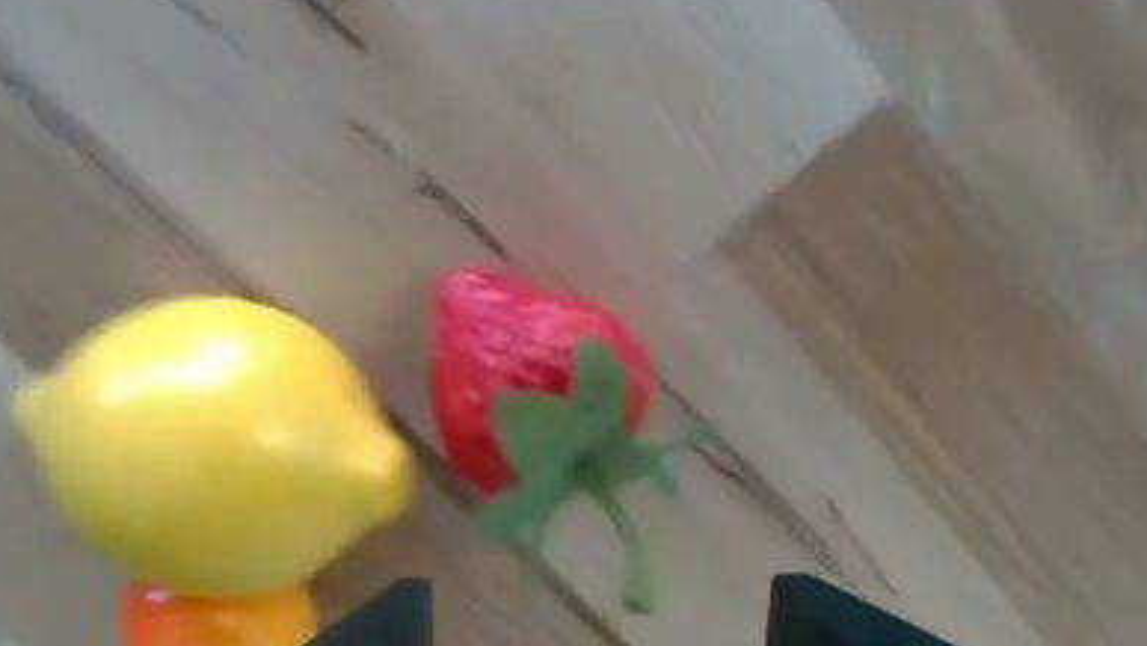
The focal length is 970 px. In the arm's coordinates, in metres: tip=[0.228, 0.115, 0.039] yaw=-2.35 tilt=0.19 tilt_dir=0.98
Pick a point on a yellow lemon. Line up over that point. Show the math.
Yellow lemon: pixel (214, 445)
Where the gripper would land: (654, 446)
Error right in the picture ≈ -0.056 m
Error up in the picture ≈ 0.010 m
Picture right, in the arm's axes = (cos(yaw), sin(yaw)) = (cos(-2.35), sin(-2.35)) = (-0.703, -0.711)
Picture up, in the arm's axes = (-sin(yaw), cos(yaw)) = (0.711, -0.703)
Move = error right · picture right + error up · picture up = -0.056 · (-0.703, -0.711) + 0.010 · (0.711, -0.703) = (0.046, 0.033) m
Goal = tip + move = (0.228, 0.115) + (0.046, 0.033) = (0.274, 0.148) m
Length of the move = √(0.046² + 0.033²) = 0.057 m
Lined up before moving (within 0.02 m)? 0.057 ≥ 0.02, so no
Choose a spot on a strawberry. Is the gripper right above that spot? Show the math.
Strawberry: pixel (532, 383)
Where the gripper would land: (654, 446)
Error right in the picture ≈ -0.015 m
Error up in the picture ≈ 0.019 m
Picture right, in the arm's axes = (cos(yaw), sin(yaw)) = (cos(-2.35), sin(-2.35)) = (-0.703, -0.711)
Picture up, in the arm's axes = (-sin(yaw), cos(yaw)) = (0.711, -0.703)
Move = error right · picture right + error up · picture up = -0.015 · (-0.703, -0.711) + 0.019 · (0.711, -0.703) = (0.024, -0.003) m
Goal = tip + move = (0.228, 0.115) + (0.024, -0.003) = (0.252, 0.112) m
Length of the move = √(0.024² + (-0.003)²) = 0.024 m
Lined up (within 0.02 m)? 0.024 ≥ 0.02, so no
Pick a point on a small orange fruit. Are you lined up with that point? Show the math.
Small orange fruit: pixel (217, 641)
Where the gripper would land: (654, 446)
Error right in the picture ≈ -0.064 m
Error up in the picture ≈ -0.026 m
Picture right, in the arm's axes = (cos(yaw), sin(yaw)) = (cos(-2.35), sin(-2.35)) = (-0.703, -0.711)
Picture up, in the arm's axes = (-sin(yaw), cos(yaw)) = (0.711, -0.703)
Move = error right · picture right + error up · picture up = -0.064 · (-0.703, -0.711) + (-0.026) · (0.711, -0.703) = (0.027, 0.064) m
Goal = tip + move = (0.228, 0.115) + (0.027, 0.064) = (0.255, 0.179) m
Length of the move = √(0.027² + 0.064²) = 0.069 m
Lined up (within 0.02 m)? 0.069 ≥ 0.02, so no
